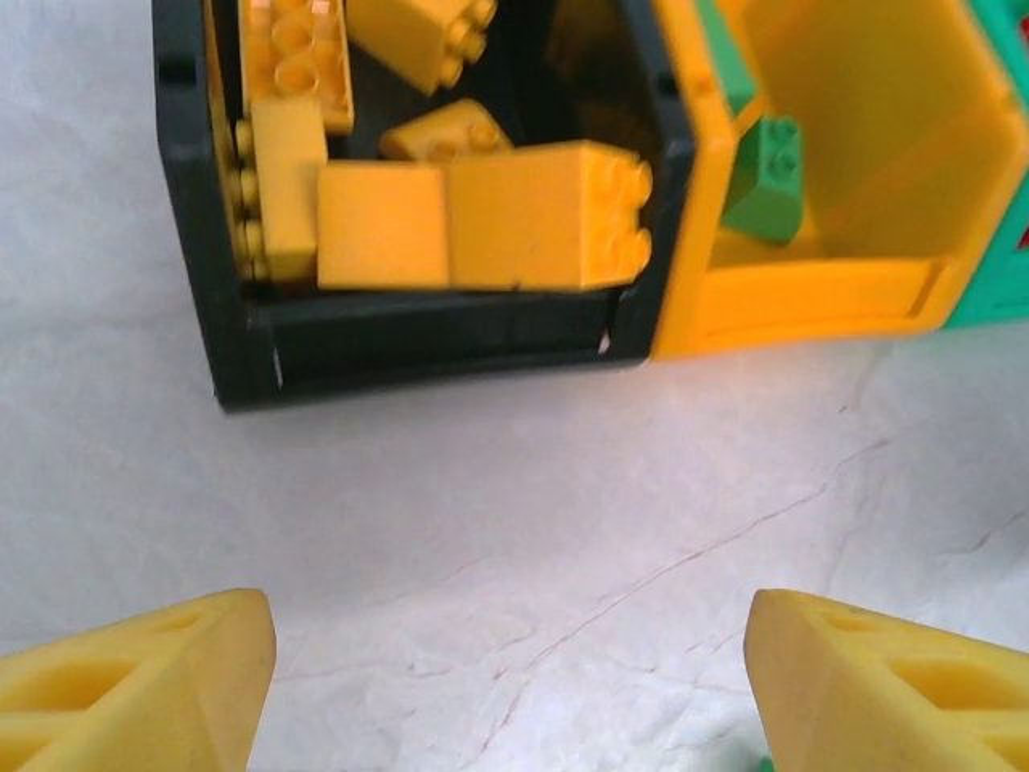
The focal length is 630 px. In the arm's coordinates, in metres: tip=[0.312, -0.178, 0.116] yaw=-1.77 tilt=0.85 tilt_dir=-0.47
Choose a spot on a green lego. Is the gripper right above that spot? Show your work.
Green lego: pixel (766, 188)
Going straight down, the gripper lands at: (411, 625)
Error right in the image ~ 0.115 m
Error up in the image ~ 0.145 m
Image right, in the arm's axes = (cos(yaw), sin(yaw)) = (cos(-1.77), sin(-1.77)) = (-0.198, -0.980)
Image up, in the arm's axes = (-sin(yaw), cos(yaw)) = (0.980, -0.198)
Move = error right * image right + error up * image up = 0.115 * (-0.198, -0.980) + 0.145 * (0.980, -0.198) = (0.119, -0.141) m
Target = tip + move = (0.312, -0.178) + (0.119, -0.141) = (0.431, -0.319) m
Distance to move = sqrt(0.119**2 + (-0.141)**2) = 0.185 m
Lined up (within 0.02 m)? 0.185 >= 0.02, so no
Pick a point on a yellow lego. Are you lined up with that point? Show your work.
Yellow lego: pixel (459, 129)
Going straight down, the gripper lands at: (411, 625)
Error right in the image ~ 0.004 m
Error up in the image ~ 0.151 m
Image right, in the arm's axes = (cos(yaw), sin(yaw)) = (cos(-1.77), sin(-1.77)) = (-0.198, -0.980)
Image up, in the arm's axes = (-sin(yaw), cos(yaw)) = (0.980, -0.198)
Move = error right * image right + error up * image up = 0.004 * (-0.198, -0.980) + 0.151 * (0.980, -0.198) = (0.147, -0.034) m
Target = tip + move = (0.312, -0.178) + (0.147, -0.034) = (0.459, -0.212) m
Distance to move = sqrt(0.147**2 + (-0.034)**2) = 0.151 m
Lined up (within 0.02 m)? 0.151 >= 0.02, so no
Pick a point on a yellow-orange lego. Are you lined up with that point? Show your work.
Yellow-orange lego: pixel (423, 39)
Going straight down, the gripper lands at: (411, 625)
Error right in the image ~ -0.009 m
Error up in the image ~ 0.185 m
Image right, in the arm's axes = (cos(yaw), sin(yaw)) = (cos(-1.77), sin(-1.77)) = (-0.198, -0.980)
Image up, in the arm's axes = (-sin(yaw), cos(yaw)) = (0.980, -0.198)
Move = error right * image right + error up * image up = -0.009 * (-0.198, -0.980) + 0.185 * (0.980, -0.198) = (0.183, -0.028) m
Target = tip + move = (0.312, -0.178) + (0.183, -0.028) = (0.495, -0.206) m
Distance to move = sqrt(0.183**2 + (-0.028)**2) = 0.185 m
Lined up (within 0.02 m)? 0.185 >= 0.02, so no
